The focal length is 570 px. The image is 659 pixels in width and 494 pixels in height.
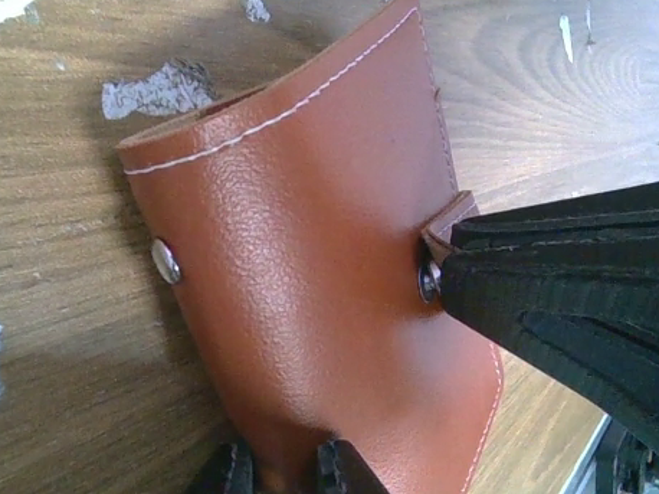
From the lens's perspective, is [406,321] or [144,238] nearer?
[144,238]

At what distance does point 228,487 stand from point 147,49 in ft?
0.201

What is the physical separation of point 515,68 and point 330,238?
5.22 inches

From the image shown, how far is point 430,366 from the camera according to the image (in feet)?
0.393

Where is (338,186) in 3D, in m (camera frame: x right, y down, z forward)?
(0.001, -0.009, 0.090)

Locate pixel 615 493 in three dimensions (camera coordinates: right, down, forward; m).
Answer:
(0.165, 0.142, 0.332)

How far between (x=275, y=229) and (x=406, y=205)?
1.47 inches

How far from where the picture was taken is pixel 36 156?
0.066 metres

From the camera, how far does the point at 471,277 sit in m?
0.102

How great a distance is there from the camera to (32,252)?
65 mm

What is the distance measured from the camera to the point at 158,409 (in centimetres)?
8.2

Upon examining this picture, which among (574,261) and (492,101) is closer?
(574,261)

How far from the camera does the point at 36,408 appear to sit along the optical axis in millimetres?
67

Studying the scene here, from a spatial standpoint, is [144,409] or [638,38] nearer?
[144,409]

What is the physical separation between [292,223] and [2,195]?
0.038 metres

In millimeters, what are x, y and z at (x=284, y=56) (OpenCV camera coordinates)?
(-8, -33, 101)

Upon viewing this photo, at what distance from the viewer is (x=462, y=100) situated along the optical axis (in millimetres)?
161

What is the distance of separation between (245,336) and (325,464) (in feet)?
0.075

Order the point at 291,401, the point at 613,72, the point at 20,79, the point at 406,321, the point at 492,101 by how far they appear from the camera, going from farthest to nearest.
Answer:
1. the point at 613,72
2. the point at 492,101
3. the point at 406,321
4. the point at 291,401
5. the point at 20,79

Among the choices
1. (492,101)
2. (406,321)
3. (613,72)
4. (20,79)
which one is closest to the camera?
(20,79)

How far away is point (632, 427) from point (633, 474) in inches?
12.13

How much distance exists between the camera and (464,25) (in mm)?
159

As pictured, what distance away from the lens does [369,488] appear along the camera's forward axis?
7.3cm
